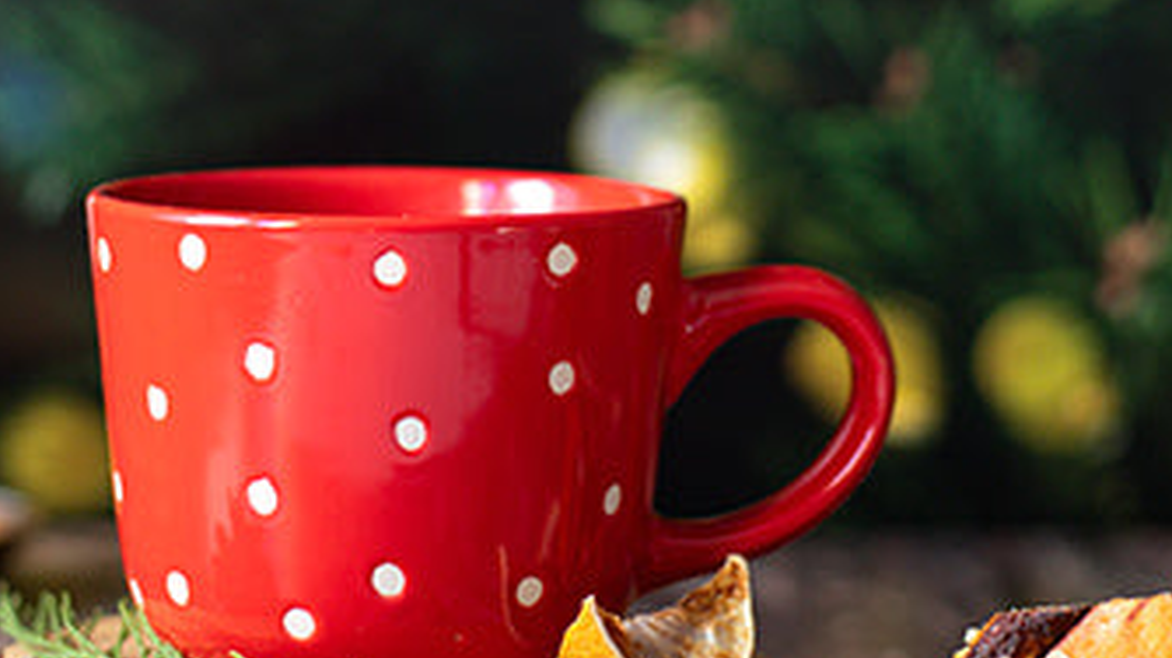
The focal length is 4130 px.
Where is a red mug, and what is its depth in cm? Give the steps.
Pixel: (425, 418)
Edge pixels: (110, 418), (886, 411)
Apparent size = √((886 - 110)² + (418 - 411)²) = 776 px
Physical size ≈ 12.2 cm
Distance = focal length · physical size / apparent size = 4130 · 12.2 / 776 = 64.9 cm
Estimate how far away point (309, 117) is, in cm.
89.6
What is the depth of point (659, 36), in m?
0.90
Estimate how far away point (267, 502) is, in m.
0.64
